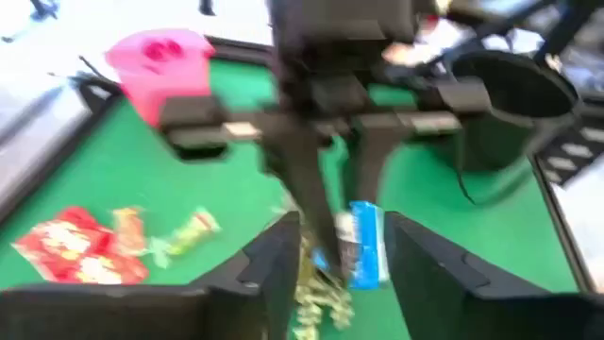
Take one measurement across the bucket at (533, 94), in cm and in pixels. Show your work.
True size ≈ 18.2 cm
Edge pixels: (500, 169), (518, 54)
Size in the image = √((518 − 500)² + (169 − 54)²) = 116 px
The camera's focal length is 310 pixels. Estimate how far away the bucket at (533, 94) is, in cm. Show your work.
Depth = focal length × true size ÷ size in the image = 310 × 18.2 ÷ 116 = 48.6 cm
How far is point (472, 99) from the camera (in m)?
0.168
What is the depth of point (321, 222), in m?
0.152
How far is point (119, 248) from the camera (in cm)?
36.4
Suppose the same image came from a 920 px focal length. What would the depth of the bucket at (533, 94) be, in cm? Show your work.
Depth = focal length × true size ÷ size in the image = 920 × 18.2 ÷ 116 = 144.3 cm
